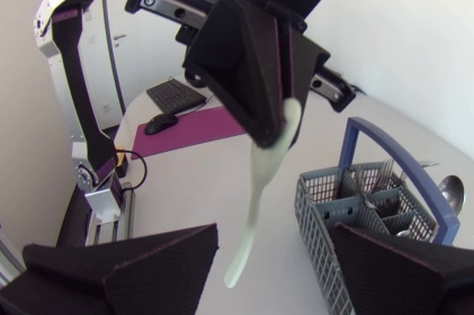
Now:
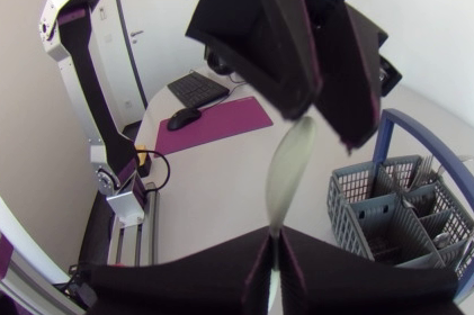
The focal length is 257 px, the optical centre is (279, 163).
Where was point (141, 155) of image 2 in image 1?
[119, 155]
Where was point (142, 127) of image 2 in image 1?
[120, 130]
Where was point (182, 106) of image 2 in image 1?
[160, 111]
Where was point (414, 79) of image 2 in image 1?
[386, 93]
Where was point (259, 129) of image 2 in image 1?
[232, 137]
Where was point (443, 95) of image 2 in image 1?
[413, 109]
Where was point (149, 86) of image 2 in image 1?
[127, 91]
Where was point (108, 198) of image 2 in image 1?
[87, 194]
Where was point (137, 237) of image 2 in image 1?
[113, 234]
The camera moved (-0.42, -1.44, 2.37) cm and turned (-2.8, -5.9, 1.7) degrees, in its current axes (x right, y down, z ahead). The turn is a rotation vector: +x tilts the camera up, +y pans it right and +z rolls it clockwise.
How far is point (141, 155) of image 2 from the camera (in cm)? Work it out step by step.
Match in image 1: (119, 155)
Lens distortion: too large to triangulate
Estimated depth ~ 58.6 cm
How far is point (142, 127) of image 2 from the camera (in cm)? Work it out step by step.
Match in image 1: (120, 130)
Lens distortion: too large to triangulate
Estimated depth ~ 83.0 cm
